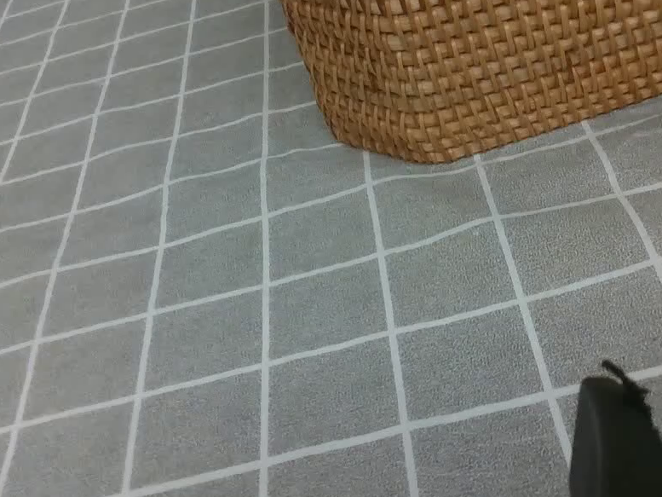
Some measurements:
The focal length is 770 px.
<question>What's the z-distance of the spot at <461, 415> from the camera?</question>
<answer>about 25.3 cm</answer>
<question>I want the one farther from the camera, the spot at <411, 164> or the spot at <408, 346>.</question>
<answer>the spot at <411, 164></answer>
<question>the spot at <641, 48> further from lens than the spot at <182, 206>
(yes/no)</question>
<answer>no</answer>
